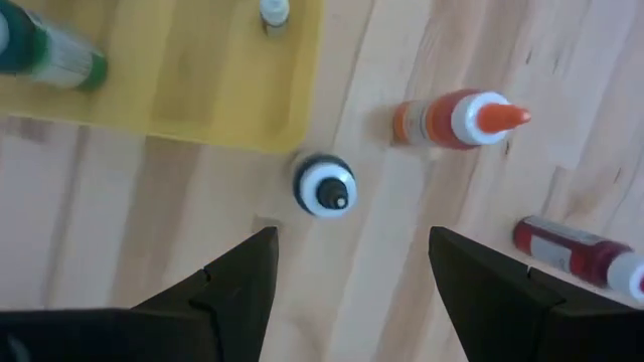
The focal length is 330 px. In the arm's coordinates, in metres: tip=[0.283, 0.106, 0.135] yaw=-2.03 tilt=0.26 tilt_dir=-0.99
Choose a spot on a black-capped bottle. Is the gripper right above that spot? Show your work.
Black-capped bottle: at (324, 186)
Where the gripper would land: (330, 205)
Offset right in the image ~ -0.004 m
Offset up in the image ~ 0.009 m
Image right, in the arm's axes = (cos(yaw), sin(yaw)) = (cos(-2.03), sin(-2.03)) = (-0.443, -0.896)
Image up, in the arm's axes = (-sin(yaw), cos(yaw)) = (0.896, -0.443)
Move = offset right * image right + offset up * image up = -0.004 * (-0.443, -0.896) + 0.009 * (0.896, -0.443) = (0.010, 0.000) m
New position = tip + move = (0.283, 0.106) + (0.010, 0.000) = (0.293, 0.106) m
Length of the move = sqrt(0.010**2 + 0.000**2) = 0.010 m
Lined up (within 0.02 m)? 0.010 < 0.02, so yes
